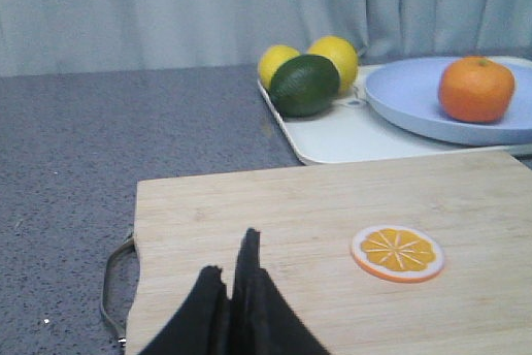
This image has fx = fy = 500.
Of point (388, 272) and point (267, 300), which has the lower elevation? point (388, 272)
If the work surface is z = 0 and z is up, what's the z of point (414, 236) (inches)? about 0.6 inches
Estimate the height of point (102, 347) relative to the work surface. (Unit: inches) about 0.0 inches
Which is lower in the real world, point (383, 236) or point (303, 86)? point (383, 236)
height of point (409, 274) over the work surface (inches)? about 0.6 inches
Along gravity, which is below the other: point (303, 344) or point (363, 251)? point (363, 251)
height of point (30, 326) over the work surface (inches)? about 0.0 inches
